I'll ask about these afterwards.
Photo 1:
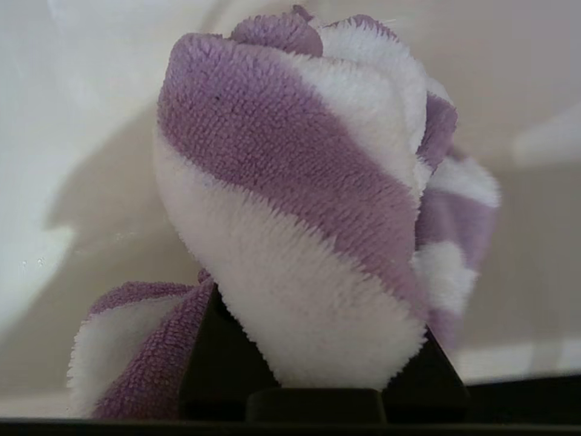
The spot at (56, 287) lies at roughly 22.6 centimeters from the camera.
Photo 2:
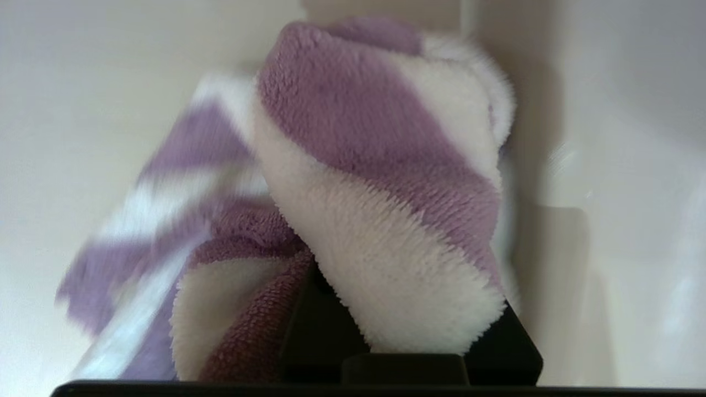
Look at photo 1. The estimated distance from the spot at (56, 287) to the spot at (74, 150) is 8.3 centimeters.
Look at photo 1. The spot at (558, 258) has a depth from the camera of 24.3 centimeters.
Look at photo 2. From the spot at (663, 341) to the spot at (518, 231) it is 13.8 centimeters.
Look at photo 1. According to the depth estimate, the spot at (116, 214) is 22.7 centimeters from the camera.
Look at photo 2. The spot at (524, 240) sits 20.9 centimeters from the camera.
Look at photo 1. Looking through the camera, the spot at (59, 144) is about 21.6 centimeters away.
